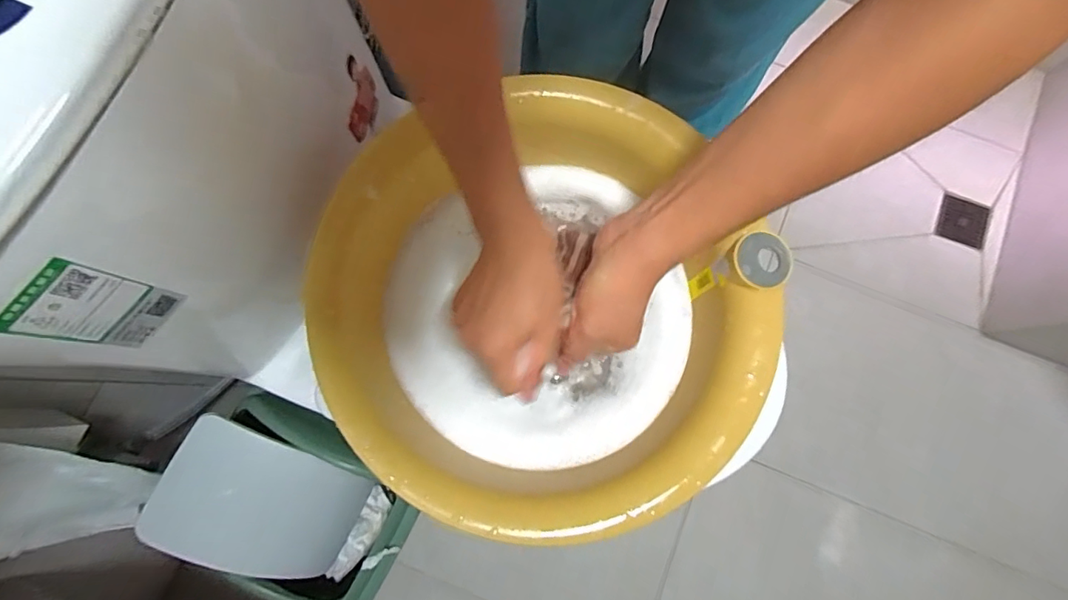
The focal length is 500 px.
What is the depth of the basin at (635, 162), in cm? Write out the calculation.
Endpoints: (304, 310), (785, 310)
Physical size ≈ 41.6 cm
Size in pixels = 785 - 304 = 481 px
Depth = focal length · physical size / size in pixels = 500 · 41.6 / 481 = 43.2 cm
